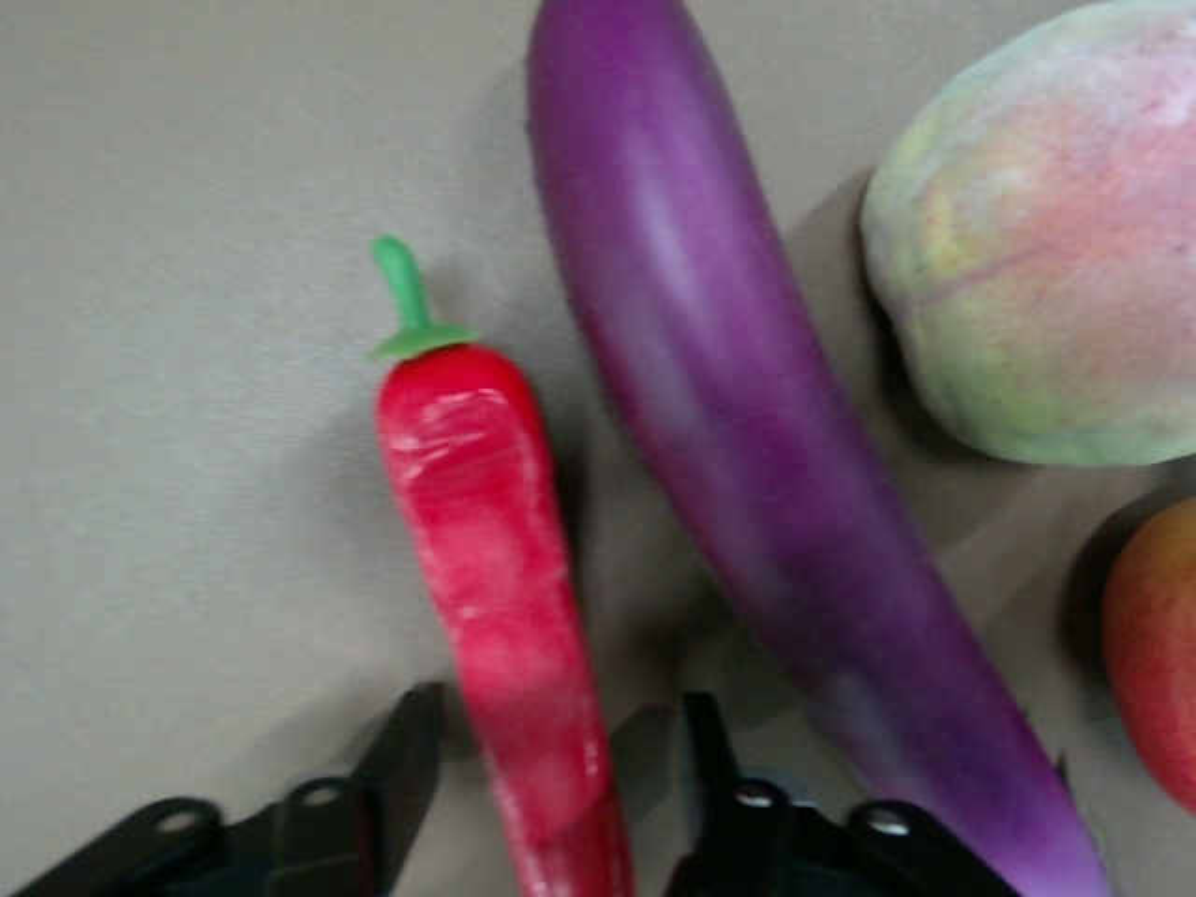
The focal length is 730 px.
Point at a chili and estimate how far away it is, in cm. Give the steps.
Pixel: (494, 598)
Opposite edges: (428, 588), (569, 551)
Apparent span = sqrt((569 - 428)^2 + (588 - 551)^2) = 146 px
Actual span ≈ 2.7 cm
Distance = focal length * actual span / apparent span = 730 * 2.7 / 146 = 13.5 cm
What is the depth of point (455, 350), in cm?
13.2
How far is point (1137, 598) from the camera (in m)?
0.156
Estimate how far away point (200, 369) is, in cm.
14.3
